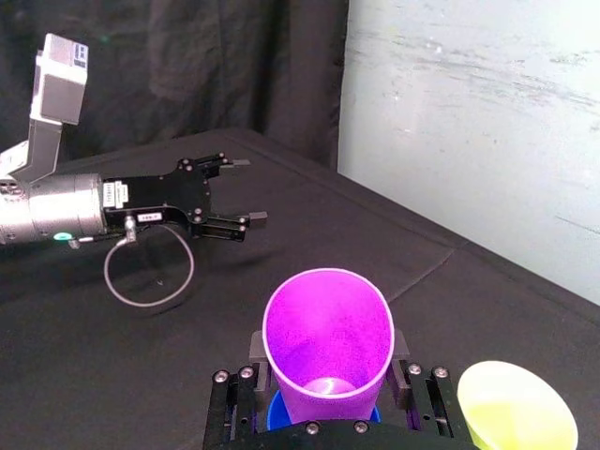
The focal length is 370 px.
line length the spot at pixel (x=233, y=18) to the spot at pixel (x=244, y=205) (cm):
40.9
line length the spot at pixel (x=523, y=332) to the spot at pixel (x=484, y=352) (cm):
5.5
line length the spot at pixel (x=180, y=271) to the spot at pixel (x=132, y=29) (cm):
48.1
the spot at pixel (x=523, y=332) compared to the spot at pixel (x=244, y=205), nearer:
spot at pixel (x=523, y=332)
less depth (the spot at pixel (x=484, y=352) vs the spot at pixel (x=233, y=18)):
spot at pixel (x=484, y=352)
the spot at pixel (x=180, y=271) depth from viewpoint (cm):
42.8
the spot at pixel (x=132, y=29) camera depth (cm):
64.3
